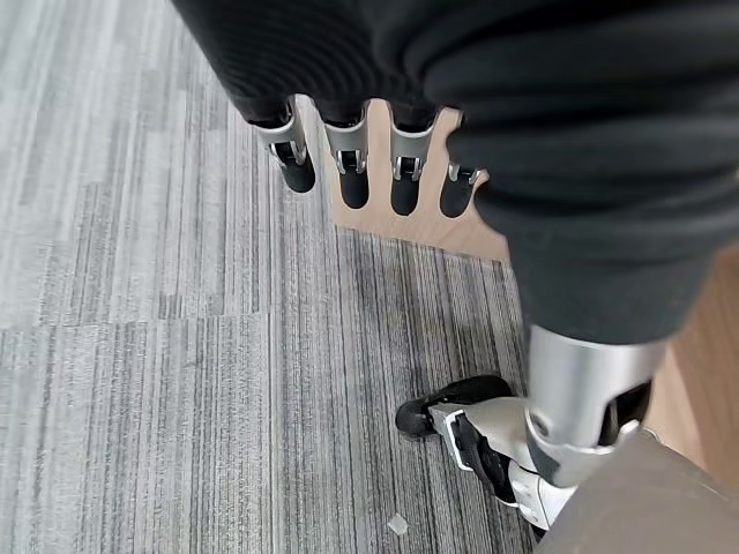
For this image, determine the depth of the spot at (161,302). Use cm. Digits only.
58.6
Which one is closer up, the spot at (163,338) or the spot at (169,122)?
spot at (163,338)
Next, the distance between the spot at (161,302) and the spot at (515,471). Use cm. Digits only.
56.0
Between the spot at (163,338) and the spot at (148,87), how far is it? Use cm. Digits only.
49.8
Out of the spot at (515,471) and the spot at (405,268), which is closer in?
spot at (515,471)
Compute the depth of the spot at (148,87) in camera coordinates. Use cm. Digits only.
69.9
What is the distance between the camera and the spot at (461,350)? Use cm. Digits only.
60.9
